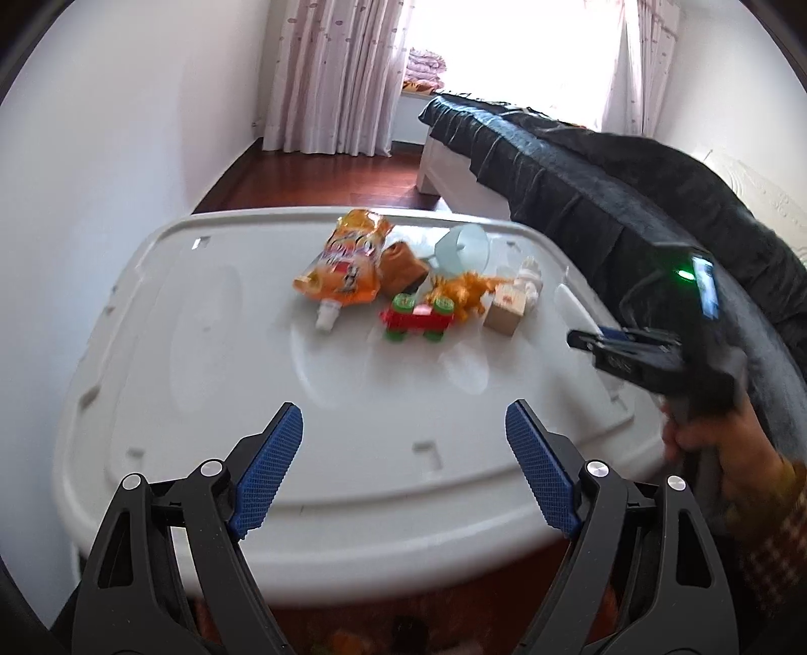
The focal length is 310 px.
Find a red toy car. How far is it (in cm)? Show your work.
Location: (404, 315)
Edge pixels: (381, 317), (453, 318)
Size in pixels = sqrt((453 - 381)^2 + (318 - 317)^2) = 72 px
Physical size ≈ 6.8 cm
Distance = focal length * physical size / size in pixels = 310 * 6.8 / 72 = 29.3 cm
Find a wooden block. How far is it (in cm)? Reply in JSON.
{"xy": [508, 306], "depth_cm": 30.0}
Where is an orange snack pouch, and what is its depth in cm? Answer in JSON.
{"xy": [343, 276], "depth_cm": 29.2}
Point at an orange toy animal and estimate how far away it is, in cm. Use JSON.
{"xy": [466, 289], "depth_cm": 31.3}
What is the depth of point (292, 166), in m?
1.490
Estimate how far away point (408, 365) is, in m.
0.267
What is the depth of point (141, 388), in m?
0.187
